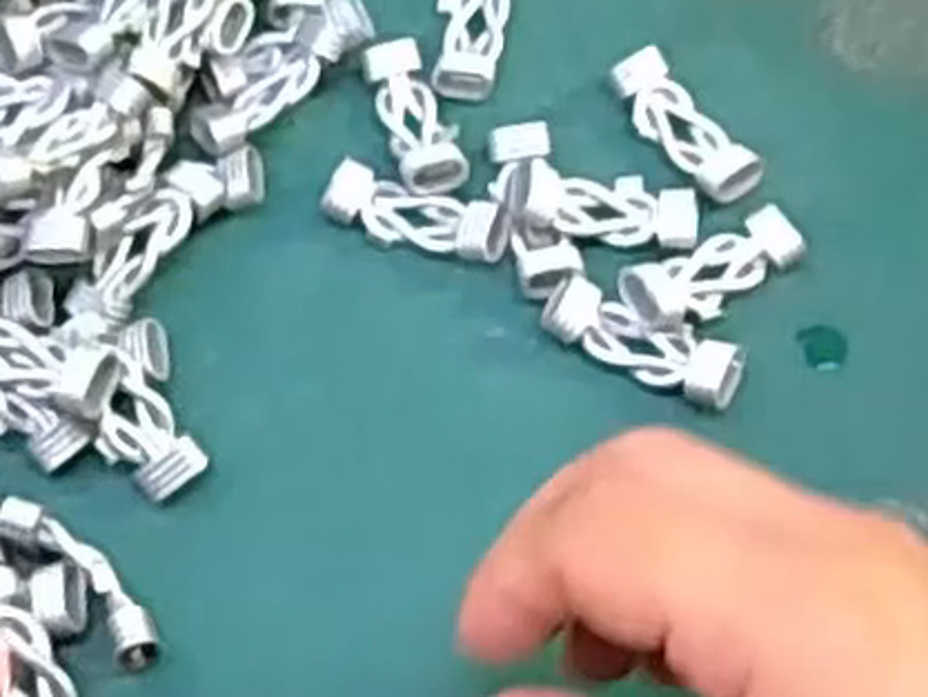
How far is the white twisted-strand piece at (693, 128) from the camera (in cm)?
38.2
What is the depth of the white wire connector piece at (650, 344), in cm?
35.4
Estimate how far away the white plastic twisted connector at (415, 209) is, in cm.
37.5
